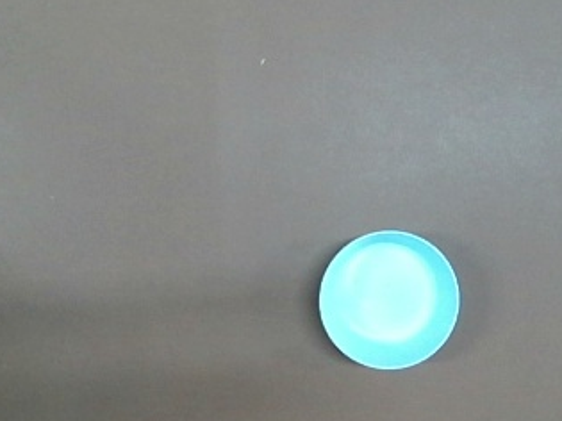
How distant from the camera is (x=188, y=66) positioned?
2.086 ft

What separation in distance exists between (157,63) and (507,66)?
0.311m

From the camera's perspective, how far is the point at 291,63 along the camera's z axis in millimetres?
628

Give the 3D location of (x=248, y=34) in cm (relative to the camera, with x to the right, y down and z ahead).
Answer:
(-2.7, -15.5, 63.1)

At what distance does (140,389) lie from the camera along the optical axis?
2.128 feet

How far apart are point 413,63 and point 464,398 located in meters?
0.310

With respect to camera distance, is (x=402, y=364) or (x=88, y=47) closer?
(x=402, y=364)

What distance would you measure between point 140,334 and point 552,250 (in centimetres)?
38.8

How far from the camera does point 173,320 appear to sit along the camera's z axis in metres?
0.644

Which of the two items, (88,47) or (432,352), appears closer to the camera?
(432,352)

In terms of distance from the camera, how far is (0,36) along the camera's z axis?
650mm

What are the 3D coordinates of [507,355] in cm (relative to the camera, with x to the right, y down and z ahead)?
(21.0, 13.5, 61.9)

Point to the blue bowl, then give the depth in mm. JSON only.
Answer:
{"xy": [388, 302], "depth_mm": 618}

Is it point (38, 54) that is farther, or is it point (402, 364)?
point (38, 54)

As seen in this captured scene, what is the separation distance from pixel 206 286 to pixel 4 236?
193 millimetres

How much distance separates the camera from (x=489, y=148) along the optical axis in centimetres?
61.6

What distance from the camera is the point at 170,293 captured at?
644 mm

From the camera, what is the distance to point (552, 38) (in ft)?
1.995
